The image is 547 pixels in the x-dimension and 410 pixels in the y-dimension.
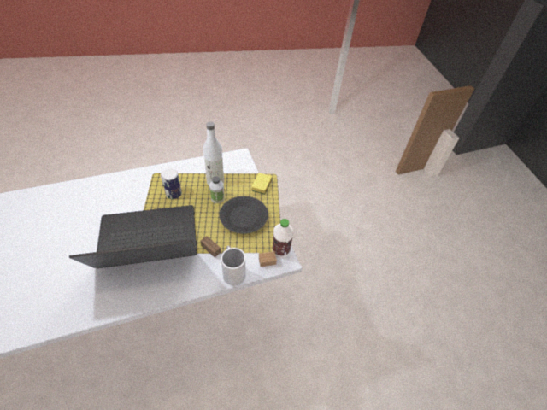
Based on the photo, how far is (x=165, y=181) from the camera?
1.396 meters

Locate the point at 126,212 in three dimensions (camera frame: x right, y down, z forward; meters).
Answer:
(-0.578, 0.028, 1.406)

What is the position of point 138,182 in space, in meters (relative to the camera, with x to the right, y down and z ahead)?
(-0.575, -0.097, 1.531)

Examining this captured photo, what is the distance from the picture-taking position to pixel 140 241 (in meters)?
1.320

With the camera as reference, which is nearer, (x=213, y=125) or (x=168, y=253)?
(x=168, y=253)

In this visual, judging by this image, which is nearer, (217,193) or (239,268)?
(239,268)

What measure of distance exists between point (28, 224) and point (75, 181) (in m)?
0.250

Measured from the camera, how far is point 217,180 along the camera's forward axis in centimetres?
140.3

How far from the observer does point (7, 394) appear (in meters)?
1.524

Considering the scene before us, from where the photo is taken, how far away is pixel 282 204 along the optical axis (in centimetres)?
231.1

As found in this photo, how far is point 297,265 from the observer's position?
51.45 inches

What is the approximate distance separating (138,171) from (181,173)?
0.626 ft

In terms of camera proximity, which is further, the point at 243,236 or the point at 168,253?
the point at 243,236

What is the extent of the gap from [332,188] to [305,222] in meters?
0.365

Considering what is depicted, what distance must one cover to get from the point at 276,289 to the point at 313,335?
0.299m

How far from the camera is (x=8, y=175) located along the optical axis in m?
2.341

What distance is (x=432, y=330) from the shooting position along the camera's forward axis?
1816mm

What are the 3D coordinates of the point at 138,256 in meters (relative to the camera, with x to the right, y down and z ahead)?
(-0.444, 0.169, 1.174)

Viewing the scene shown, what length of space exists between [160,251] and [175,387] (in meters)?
0.781

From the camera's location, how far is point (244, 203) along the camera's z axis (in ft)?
4.837

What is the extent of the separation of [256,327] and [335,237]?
2.375 feet
